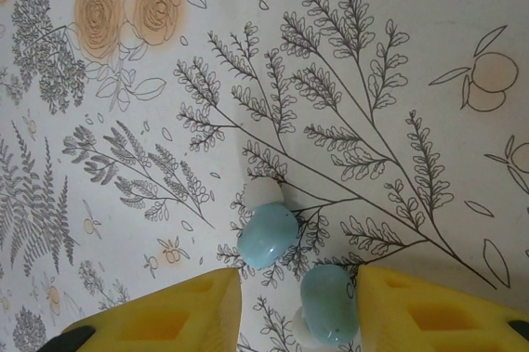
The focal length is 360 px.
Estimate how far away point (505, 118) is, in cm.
8.1
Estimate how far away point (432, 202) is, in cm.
9.1
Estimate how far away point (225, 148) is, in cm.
12.8
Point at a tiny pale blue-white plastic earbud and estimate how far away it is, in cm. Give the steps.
Pixel: (270, 232)
Edge pixels: (263, 267), (275, 181)
Apparent size = √((275 - 263)² + (267 - 181)²) = 87 px
Actual size ≈ 2.6 cm
Distance from the camera = focal length × actual size / apparent size = 360 × 2.6 / 87 = 10.8 cm
